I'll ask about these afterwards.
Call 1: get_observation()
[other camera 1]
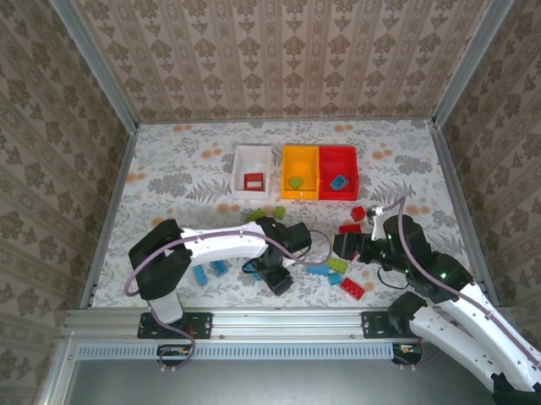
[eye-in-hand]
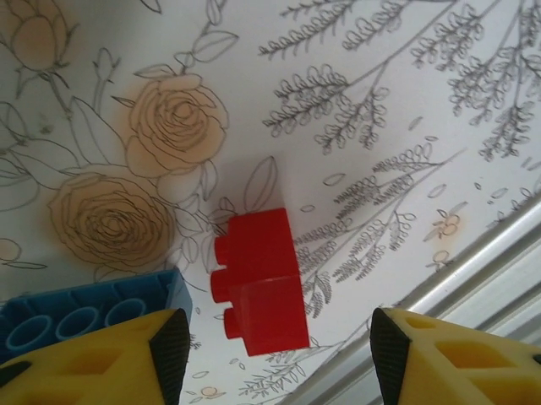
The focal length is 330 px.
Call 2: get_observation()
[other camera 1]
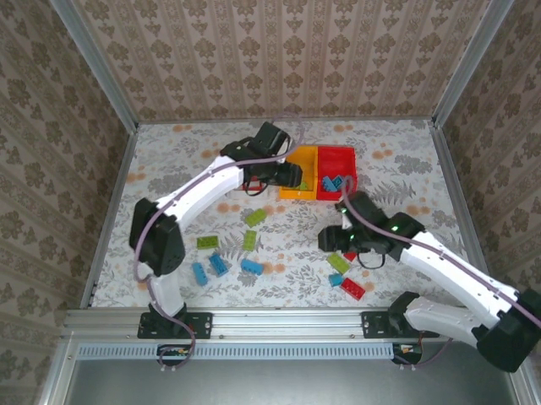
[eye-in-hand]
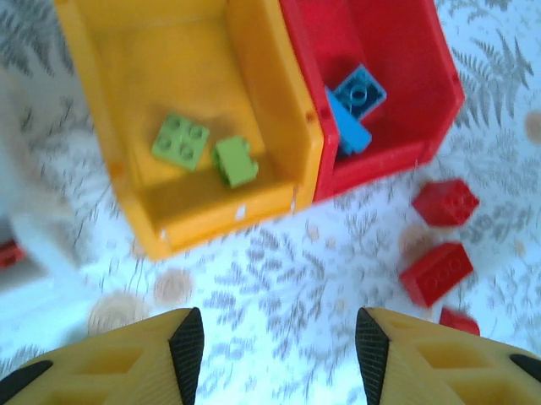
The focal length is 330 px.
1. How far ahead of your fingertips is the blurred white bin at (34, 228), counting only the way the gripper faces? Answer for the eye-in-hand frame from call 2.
About 62 mm
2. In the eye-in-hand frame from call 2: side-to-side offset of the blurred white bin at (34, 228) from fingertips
Left: 114 mm
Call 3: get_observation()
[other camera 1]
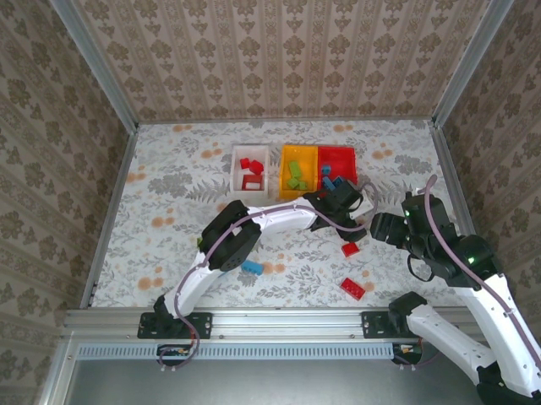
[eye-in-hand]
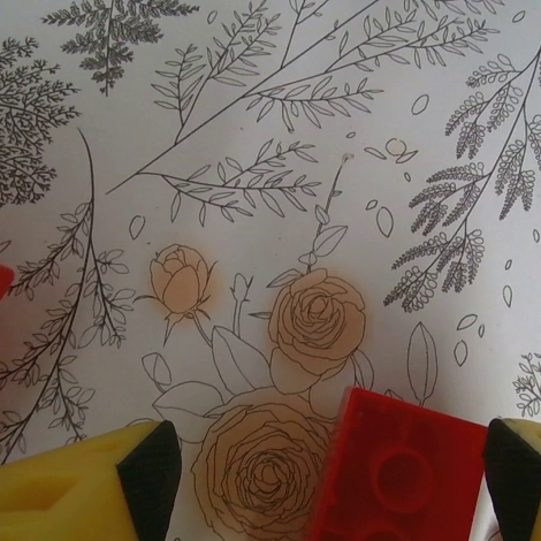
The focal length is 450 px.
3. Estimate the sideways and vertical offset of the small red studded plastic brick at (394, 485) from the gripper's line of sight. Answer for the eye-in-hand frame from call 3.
Right: 13 mm, then down: 8 mm
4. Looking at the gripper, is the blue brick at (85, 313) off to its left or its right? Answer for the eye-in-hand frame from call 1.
Left
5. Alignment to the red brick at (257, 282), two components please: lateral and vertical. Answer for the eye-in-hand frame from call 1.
Left: 6 mm, then up: 16 mm
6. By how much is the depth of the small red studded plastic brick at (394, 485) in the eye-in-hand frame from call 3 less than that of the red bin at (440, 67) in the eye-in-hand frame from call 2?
149 mm
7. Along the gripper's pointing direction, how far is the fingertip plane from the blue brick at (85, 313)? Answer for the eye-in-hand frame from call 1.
About 10 mm
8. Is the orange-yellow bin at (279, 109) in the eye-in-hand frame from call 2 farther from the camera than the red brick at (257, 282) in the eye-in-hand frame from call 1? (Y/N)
Y
